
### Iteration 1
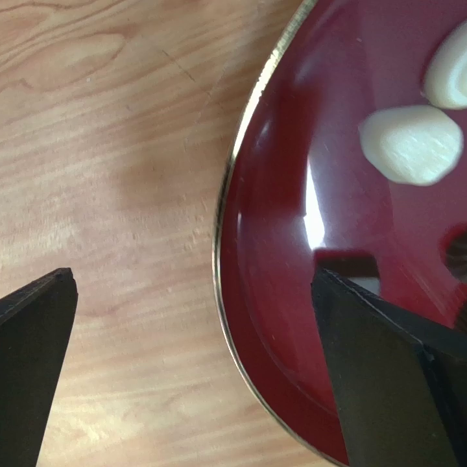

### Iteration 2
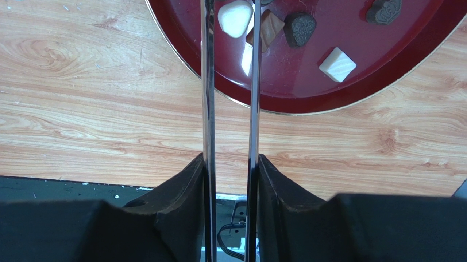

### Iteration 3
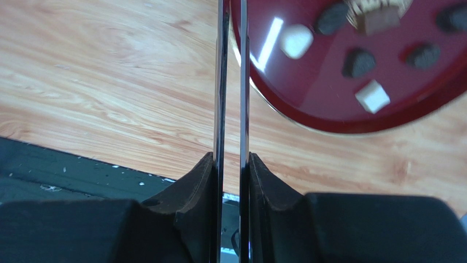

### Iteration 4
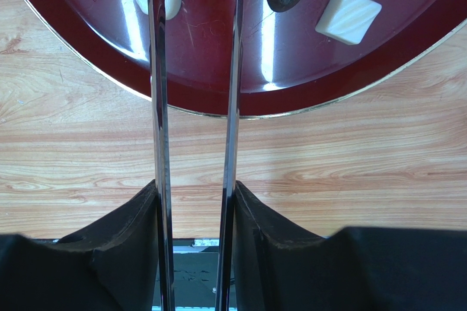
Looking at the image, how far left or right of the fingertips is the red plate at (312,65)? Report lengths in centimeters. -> 8.2 cm right
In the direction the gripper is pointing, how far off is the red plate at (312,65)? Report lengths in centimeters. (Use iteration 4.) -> approximately 9.0 cm
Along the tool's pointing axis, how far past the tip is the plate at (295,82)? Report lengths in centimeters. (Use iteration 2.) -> approximately 12.5 cm
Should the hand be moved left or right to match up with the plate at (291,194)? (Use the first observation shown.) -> right
